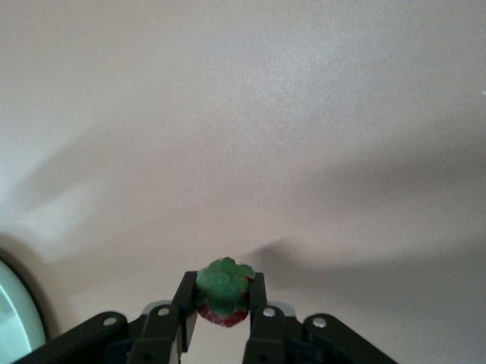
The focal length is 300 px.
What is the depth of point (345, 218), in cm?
17.0
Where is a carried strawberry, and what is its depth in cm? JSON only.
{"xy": [224, 293], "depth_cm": 13.9}
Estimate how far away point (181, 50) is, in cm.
19.3
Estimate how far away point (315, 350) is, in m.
0.103
